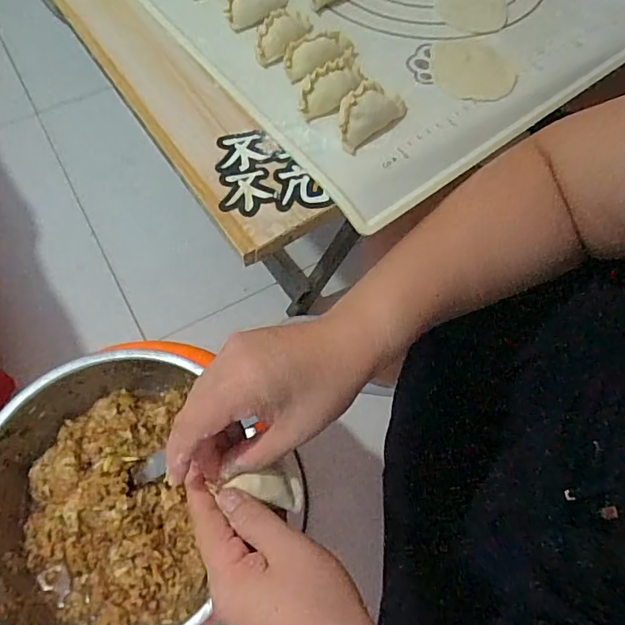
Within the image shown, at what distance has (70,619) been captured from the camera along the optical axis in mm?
409

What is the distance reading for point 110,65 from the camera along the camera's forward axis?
0.39m

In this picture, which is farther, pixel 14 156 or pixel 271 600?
pixel 14 156

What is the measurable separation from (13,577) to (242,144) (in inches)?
14.90

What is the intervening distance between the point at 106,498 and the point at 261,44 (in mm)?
384

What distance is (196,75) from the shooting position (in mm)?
387

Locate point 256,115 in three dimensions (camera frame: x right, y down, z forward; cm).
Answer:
(-4.0, -14.2, 36.9)

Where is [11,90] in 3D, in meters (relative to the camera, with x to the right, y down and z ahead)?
(-0.822, -0.607, 1.403)

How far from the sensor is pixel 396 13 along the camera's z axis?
0.42 metres

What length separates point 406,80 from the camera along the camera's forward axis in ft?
1.28

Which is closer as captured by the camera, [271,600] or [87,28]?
[271,600]

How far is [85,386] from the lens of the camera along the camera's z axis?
0.47 metres

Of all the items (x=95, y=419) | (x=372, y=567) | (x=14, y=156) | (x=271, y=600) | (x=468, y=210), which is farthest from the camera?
(x=14, y=156)

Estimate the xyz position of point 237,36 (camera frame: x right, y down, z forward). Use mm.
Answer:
(-59, -220, 407)

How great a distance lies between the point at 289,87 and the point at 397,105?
8.2 cm

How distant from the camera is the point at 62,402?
46.4cm

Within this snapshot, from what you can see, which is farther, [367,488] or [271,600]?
[367,488]

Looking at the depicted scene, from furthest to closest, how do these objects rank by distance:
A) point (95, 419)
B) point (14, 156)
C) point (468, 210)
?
point (14, 156) → point (95, 419) → point (468, 210)

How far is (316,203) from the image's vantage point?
0.34m

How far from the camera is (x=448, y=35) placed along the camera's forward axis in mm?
411

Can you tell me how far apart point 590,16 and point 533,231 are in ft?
0.75

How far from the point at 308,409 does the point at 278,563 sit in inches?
3.10

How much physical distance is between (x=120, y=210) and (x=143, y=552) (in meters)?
0.75
